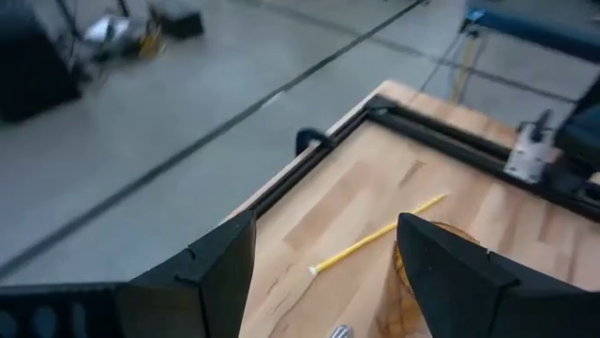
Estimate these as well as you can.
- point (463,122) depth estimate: 0.65 m
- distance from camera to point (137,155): 1.81 m
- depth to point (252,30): 3.00 m
